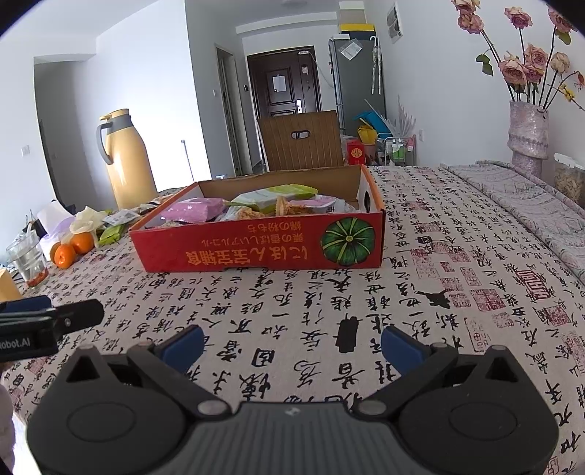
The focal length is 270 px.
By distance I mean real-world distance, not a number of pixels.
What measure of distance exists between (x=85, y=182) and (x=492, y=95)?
13.923ft

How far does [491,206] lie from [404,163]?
1717 mm

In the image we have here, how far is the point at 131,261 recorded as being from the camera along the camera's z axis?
1.290ft

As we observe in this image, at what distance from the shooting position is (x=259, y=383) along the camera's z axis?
0.621 feet

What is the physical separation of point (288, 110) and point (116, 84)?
2.87 m

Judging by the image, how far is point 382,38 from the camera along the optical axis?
1.95m

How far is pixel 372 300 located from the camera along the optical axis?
25.3cm

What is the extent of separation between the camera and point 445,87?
1080 mm

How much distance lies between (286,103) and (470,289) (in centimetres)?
475.0

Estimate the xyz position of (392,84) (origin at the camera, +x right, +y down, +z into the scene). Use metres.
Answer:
(0.956, -1.746, 2.091)

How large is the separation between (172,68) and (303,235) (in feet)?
9.73

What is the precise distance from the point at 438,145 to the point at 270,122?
1.02 m

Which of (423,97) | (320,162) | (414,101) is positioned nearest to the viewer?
(320,162)

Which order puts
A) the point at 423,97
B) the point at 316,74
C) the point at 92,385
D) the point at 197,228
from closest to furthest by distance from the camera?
1. the point at 92,385
2. the point at 197,228
3. the point at 423,97
4. the point at 316,74

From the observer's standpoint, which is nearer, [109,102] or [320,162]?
[320,162]

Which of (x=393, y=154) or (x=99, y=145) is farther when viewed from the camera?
(x=393, y=154)

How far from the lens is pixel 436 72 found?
1.12 meters

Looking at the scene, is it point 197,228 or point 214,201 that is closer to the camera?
point 197,228

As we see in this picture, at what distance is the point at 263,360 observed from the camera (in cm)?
20.8

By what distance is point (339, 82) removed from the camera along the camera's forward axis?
247.8cm

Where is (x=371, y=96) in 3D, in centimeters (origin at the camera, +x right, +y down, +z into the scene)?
(86.3, -185.2, 250.8)

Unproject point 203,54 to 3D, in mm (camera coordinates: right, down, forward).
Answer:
(-1028, -2386, 2280)

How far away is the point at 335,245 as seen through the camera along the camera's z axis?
11.28 inches
